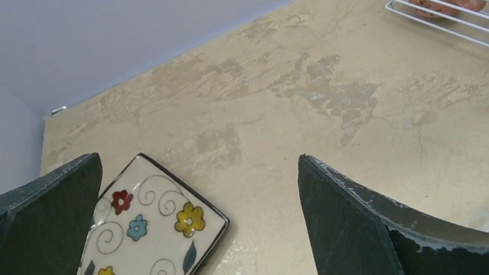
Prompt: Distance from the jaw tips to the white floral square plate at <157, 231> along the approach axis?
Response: About 0.118 m, forward only.

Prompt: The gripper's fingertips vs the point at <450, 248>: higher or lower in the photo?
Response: The gripper's fingertips are higher in the photo.

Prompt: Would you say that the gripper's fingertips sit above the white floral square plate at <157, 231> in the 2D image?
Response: Yes.

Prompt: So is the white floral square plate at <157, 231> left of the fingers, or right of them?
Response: Should be left.

